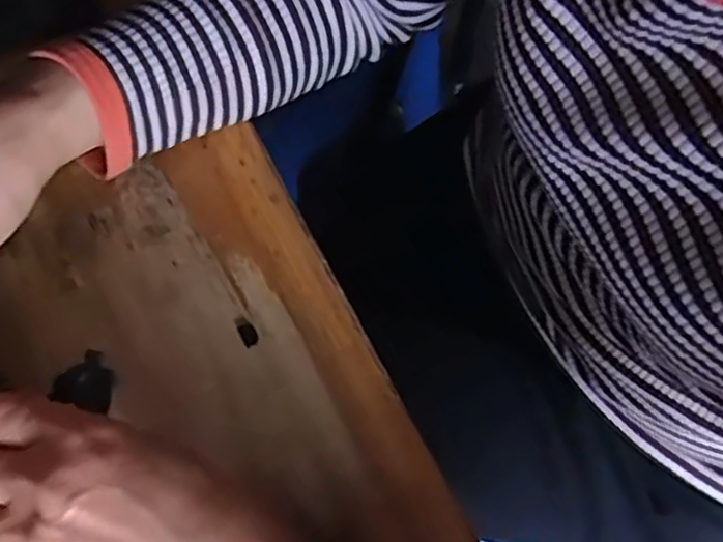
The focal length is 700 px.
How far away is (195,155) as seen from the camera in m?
0.355

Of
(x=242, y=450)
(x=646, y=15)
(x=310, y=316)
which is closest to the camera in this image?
(x=646, y=15)

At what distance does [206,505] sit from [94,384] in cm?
6.9

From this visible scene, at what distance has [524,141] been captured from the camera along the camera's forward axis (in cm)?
28.0

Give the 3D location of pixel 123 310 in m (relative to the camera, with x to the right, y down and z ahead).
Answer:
(-0.111, 0.018, 0.321)

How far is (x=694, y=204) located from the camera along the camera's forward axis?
0.735ft

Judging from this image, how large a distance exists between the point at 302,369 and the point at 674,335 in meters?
0.150

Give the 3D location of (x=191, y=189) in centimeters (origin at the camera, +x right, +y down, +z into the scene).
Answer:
(-8.5, -4.1, 34.8)

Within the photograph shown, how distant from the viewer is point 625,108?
0.230 meters

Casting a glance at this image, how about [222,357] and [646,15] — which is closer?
[646,15]

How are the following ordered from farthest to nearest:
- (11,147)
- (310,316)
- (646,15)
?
(310,316), (11,147), (646,15)

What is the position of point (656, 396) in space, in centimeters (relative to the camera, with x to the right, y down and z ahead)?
(14.2, 6.1, 34.7)

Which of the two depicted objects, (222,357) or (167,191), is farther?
(167,191)

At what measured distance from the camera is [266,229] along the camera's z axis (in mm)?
341

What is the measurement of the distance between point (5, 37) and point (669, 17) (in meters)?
0.341

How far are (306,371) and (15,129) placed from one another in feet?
0.502

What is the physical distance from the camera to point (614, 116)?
0.233 metres

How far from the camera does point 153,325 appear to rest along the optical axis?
12.58 inches

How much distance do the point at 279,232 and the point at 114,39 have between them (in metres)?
0.111

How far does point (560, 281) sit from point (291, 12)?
0.187 m

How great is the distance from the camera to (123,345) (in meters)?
0.315

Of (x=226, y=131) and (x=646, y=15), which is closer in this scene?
(x=646, y=15)

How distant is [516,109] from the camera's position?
0.275m
